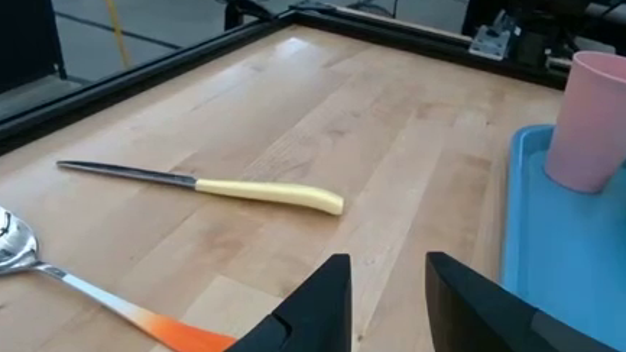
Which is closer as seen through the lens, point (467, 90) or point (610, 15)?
point (467, 90)

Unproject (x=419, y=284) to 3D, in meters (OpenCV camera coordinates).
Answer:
(0.070, 0.070, 0.298)

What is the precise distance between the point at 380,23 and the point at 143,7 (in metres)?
3.014

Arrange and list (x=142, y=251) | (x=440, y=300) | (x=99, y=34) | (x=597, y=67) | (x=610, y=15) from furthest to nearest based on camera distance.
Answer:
(x=99, y=34) > (x=610, y=15) > (x=597, y=67) > (x=142, y=251) > (x=440, y=300)

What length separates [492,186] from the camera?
411 mm

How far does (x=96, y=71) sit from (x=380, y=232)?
8.178 ft

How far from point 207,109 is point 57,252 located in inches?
8.84

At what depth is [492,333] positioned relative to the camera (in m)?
0.067

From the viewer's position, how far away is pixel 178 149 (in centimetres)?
40.7

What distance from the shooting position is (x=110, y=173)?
363 mm

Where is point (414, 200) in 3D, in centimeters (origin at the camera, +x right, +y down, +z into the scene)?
(8.3, 2.0, 38.0)

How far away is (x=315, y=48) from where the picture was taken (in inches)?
26.88

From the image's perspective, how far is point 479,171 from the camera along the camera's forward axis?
43.1 cm

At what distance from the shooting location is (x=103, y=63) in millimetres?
2572

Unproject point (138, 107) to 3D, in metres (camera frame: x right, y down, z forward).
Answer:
(-0.169, -0.066, 0.464)

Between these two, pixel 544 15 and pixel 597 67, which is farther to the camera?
pixel 544 15

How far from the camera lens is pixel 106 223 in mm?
318

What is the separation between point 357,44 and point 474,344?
2.258 feet

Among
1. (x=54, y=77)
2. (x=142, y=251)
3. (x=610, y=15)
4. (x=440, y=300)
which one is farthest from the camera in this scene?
(x=54, y=77)

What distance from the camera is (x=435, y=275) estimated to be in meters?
0.093

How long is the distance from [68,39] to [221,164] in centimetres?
283.5

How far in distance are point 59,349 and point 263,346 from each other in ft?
0.713

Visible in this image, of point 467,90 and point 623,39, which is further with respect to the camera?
point 623,39
